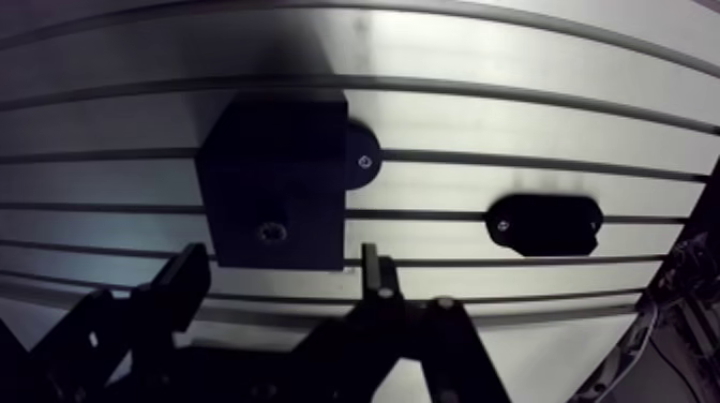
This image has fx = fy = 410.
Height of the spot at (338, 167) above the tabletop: 7.0 centimetres
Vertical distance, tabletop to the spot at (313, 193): 7.0 centimetres
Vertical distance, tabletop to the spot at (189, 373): 18.9 centimetres
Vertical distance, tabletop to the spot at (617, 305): 0.0 centimetres
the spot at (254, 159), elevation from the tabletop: 6.8 centimetres
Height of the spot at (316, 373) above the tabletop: 18.6 centimetres
